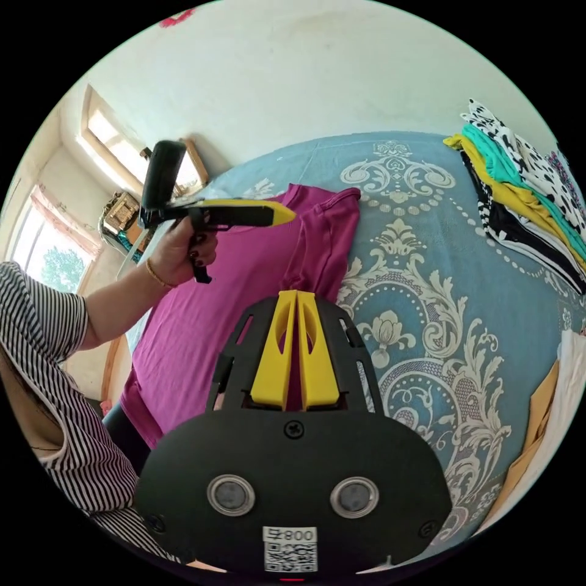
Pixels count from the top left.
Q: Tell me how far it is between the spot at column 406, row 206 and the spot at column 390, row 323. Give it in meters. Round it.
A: 0.19 meters
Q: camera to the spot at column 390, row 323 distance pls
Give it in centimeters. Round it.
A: 16 centimeters
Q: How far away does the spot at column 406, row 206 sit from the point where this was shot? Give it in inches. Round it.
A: 8 inches
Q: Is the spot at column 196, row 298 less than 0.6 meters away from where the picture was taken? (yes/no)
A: Yes
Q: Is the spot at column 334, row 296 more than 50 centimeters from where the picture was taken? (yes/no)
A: No
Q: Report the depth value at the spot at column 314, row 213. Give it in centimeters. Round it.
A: 26 centimeters
